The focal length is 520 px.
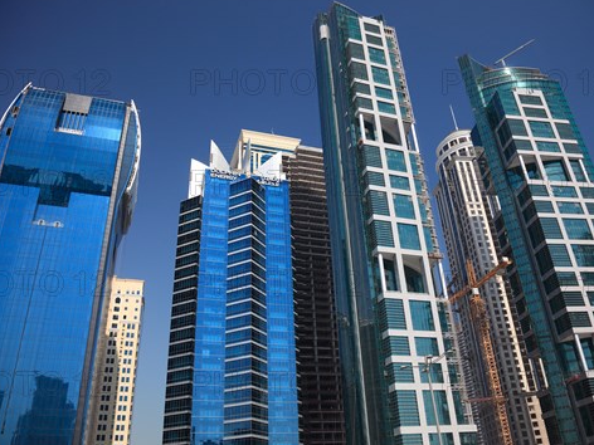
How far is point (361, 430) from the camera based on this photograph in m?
76.3

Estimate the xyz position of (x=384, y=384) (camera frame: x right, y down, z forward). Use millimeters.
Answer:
(12427, 22853, 72605)

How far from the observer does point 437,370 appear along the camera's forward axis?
243 ft

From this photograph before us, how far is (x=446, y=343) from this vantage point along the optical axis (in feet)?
253

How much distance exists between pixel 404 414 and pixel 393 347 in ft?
29.1

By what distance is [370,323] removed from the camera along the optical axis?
3071 inches

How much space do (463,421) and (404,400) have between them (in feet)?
30.9

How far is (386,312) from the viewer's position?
75049mm

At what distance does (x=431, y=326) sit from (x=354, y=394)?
1560 centimetres

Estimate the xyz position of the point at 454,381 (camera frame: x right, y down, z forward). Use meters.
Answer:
(23.32, 23.45, 75.32)

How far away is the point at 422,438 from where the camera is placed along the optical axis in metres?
67.5

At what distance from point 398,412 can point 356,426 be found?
11.8 meters

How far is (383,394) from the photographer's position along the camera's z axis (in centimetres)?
7262

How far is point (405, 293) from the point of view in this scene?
255 feet

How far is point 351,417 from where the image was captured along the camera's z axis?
7899 centimetres

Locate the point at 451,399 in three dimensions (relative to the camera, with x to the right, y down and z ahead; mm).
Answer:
(21674, 24794, 71758)

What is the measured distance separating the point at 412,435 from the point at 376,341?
13.9 meters

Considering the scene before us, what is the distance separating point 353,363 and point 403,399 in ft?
39.8
